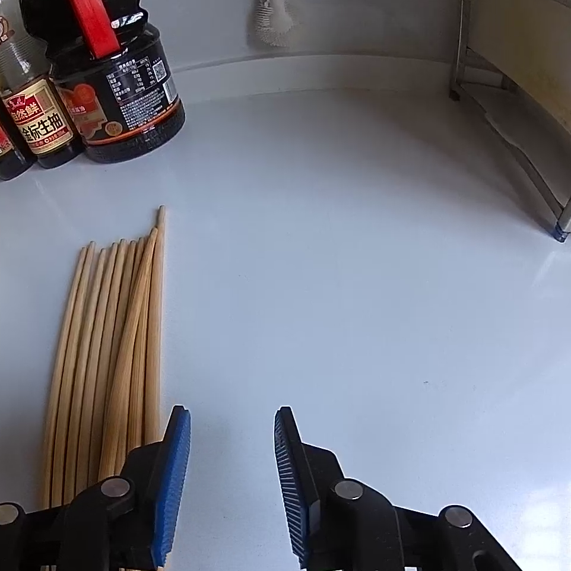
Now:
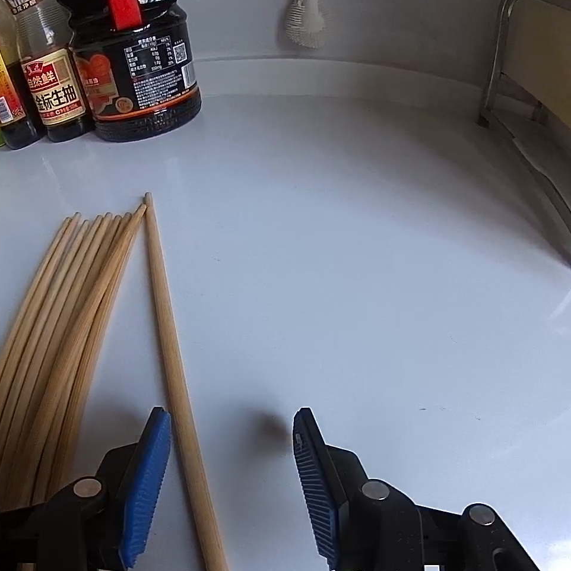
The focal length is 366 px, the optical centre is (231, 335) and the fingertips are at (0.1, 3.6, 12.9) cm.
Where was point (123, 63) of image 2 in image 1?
[107, 90]
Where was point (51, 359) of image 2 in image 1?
[105, 380]
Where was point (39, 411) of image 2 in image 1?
[105, 428]
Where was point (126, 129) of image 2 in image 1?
[119, 150]
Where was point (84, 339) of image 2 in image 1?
[131, 359]
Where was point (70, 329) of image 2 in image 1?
[116, 352]
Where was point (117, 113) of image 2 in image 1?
[108, 137]
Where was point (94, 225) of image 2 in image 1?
[112, 252]
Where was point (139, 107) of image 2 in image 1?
[128, 129]
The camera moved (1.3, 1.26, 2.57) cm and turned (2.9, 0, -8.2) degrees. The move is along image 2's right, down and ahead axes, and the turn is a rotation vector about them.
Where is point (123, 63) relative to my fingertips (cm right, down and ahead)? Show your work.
Same point in image 1: (107, 90)
Lens distortion: too large to triangulate
Depth ≈ 21.2 cm
Right of the camera ≈ -8.2 cm
Down from the camera ≈ -20.7 cm
From the fingertips = (right, down, depth) - fingertips = (-8.2, -20.7, 21.2) - (0.1, 3.6, 12.9) = (-8.3, -24.3, 8.3) cm
Would the fingertips close on that exact spot? no
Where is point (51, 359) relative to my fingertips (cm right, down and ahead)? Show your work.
Same point in image 1: (105, 380)
Lens distortion: too large to triangulate
Depth ≈ 15.4 cm
Right of the camera ≈ -8.3 cm
Down from the camera ≈ 1.1 cm
From the fingertips = (right, down, depth) - fingertips = (-8.3, 1.1, 15.4) - (0.1, 3.6, 12.9) = (-8.4, -2.5, 2.5) cm
Would the fingertips close on that exact spot? no
